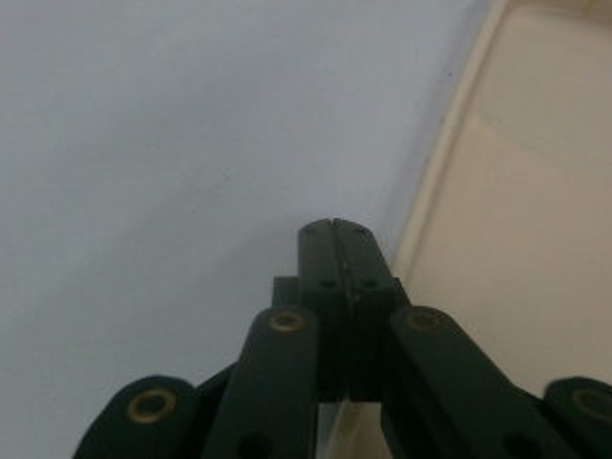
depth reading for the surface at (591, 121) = 11.6 cm.
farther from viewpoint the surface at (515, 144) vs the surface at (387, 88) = The surface at (387, 88).
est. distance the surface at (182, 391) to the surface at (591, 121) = 12.3 cm.
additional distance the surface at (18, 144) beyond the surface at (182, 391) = 7.6 cm.
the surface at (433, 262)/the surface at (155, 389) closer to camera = The surface at (155, 389).
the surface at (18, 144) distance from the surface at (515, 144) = 15.5 cm.
